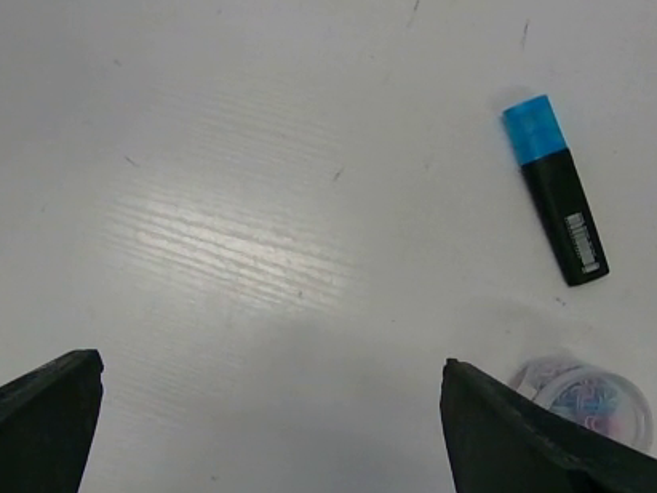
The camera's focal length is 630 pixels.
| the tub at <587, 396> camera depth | 309 millimeters |
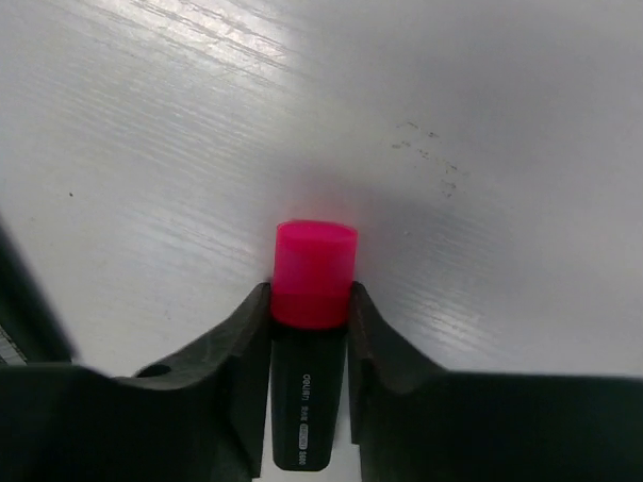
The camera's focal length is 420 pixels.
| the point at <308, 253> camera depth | 126 millimeters |
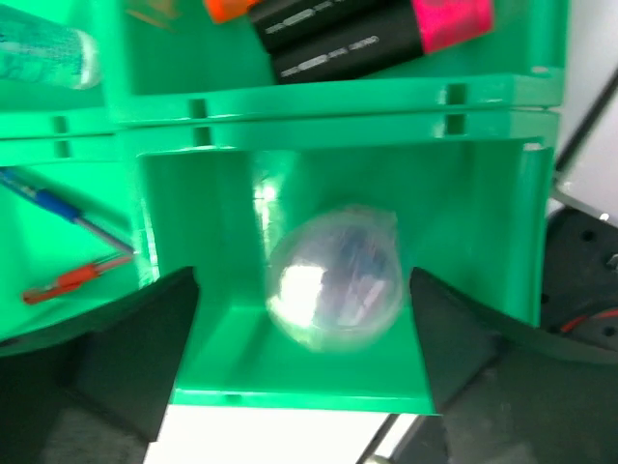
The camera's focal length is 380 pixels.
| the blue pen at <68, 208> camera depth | 234 millimeters |
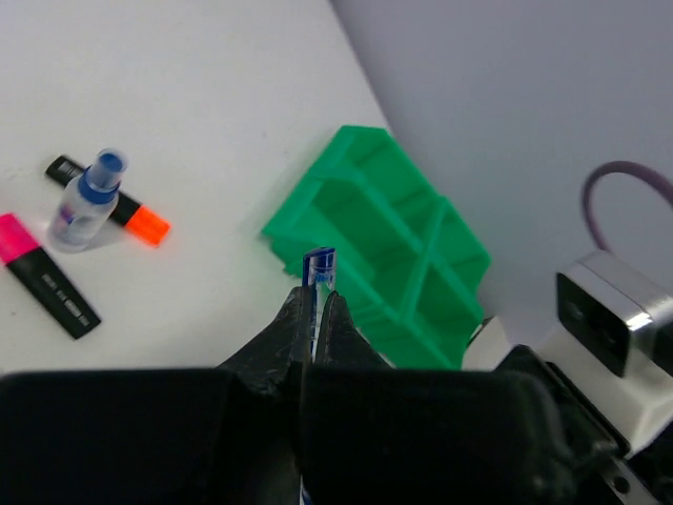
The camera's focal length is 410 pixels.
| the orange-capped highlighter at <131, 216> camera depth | 362 millimeters |
